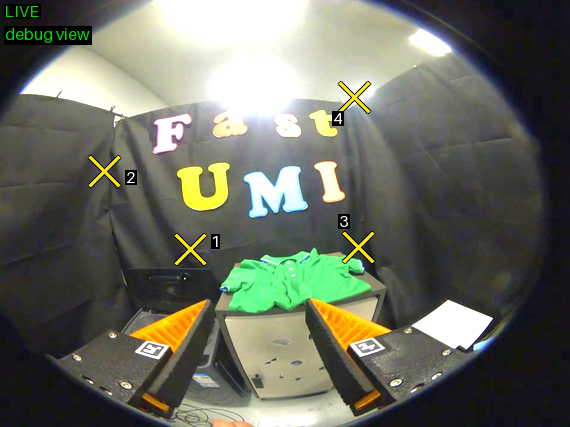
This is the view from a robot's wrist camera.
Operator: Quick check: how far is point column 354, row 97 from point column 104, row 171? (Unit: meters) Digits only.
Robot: 3.406
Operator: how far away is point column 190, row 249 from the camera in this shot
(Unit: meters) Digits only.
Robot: 1.019
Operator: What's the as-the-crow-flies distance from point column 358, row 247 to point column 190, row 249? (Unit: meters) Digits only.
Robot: 1.063
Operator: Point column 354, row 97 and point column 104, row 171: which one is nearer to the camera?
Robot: point column 104, row 171
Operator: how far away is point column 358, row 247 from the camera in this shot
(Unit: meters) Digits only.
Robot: 1.213
